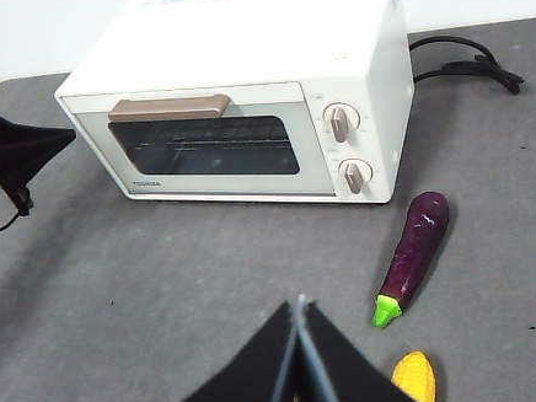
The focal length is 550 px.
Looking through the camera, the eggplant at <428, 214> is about 0.58 m away.
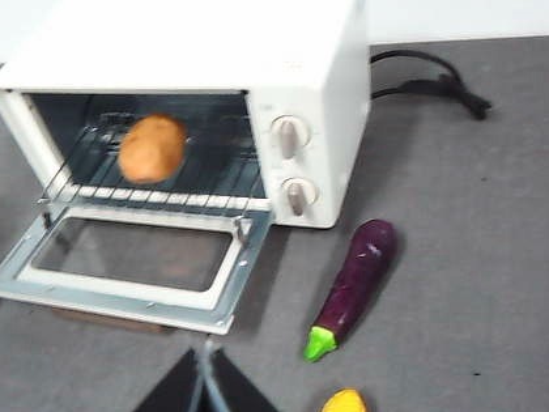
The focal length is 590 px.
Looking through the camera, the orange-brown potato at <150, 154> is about 0.61 m away.
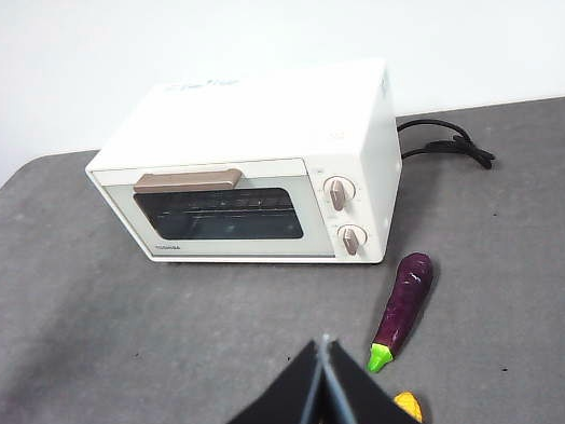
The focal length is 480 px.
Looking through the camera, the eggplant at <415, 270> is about 0.59 m away.
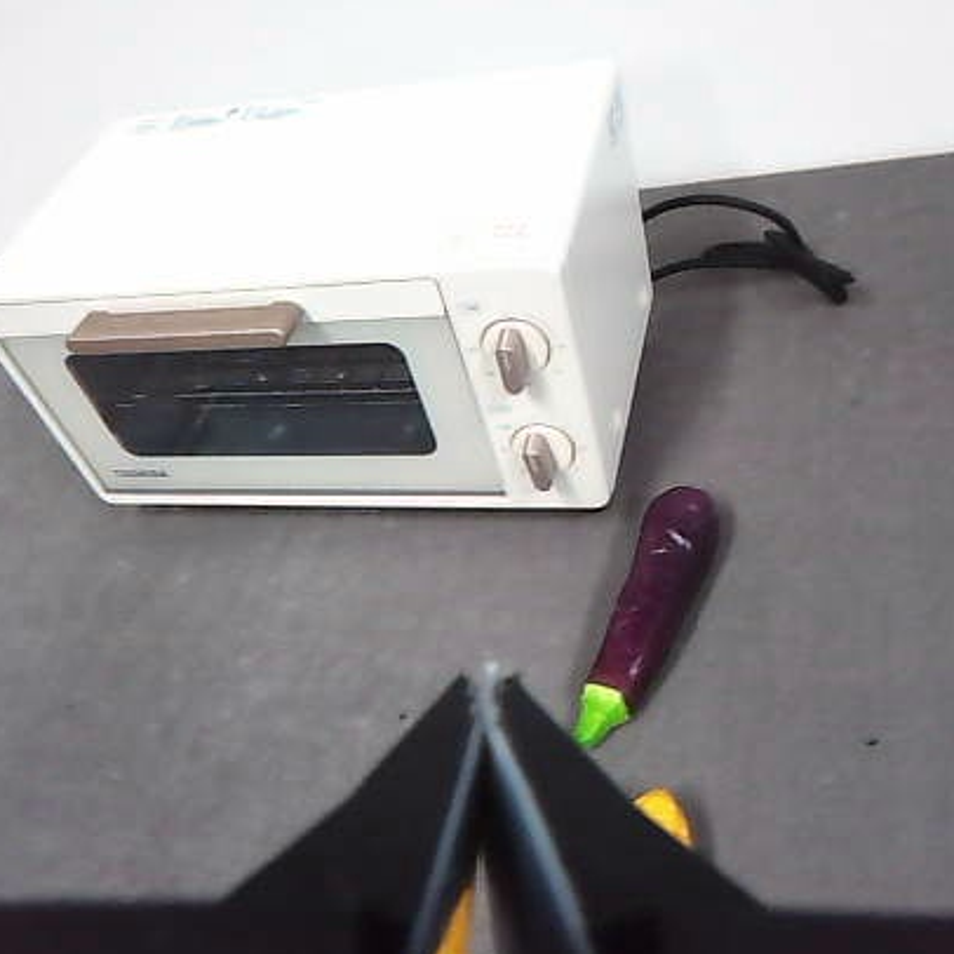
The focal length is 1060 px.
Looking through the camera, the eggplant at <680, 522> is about 0.59 m away.
